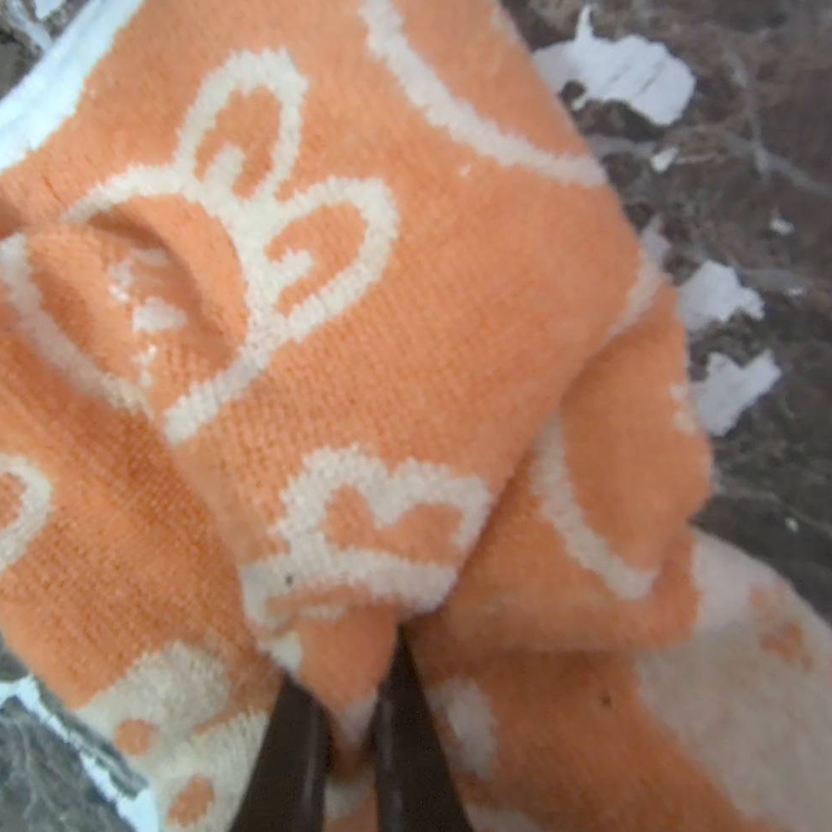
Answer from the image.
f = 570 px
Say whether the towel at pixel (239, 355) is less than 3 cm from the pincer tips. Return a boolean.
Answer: False
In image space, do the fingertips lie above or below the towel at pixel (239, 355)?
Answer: Below
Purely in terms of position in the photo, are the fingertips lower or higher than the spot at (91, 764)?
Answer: Higher
